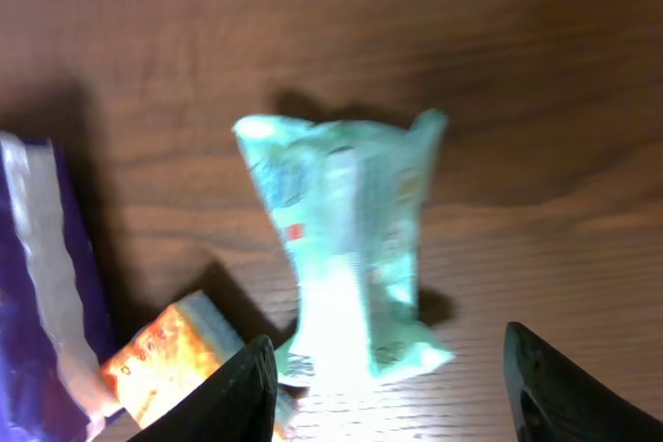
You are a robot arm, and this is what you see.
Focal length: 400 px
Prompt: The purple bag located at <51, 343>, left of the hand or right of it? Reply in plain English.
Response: In this image, the purple bag located at <51, 343> sits on the gripper's left.

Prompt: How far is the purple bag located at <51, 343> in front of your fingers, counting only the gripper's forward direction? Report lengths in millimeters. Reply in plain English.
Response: The remaining forward travel before the fingers are even with the purple bag located at <51, 343> is 54 mm.

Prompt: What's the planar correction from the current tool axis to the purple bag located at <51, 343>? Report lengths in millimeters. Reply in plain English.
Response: To center the purple bag located at <51, 343> on the tool axis, the gripper moves 134 mm left and 43 mm down.

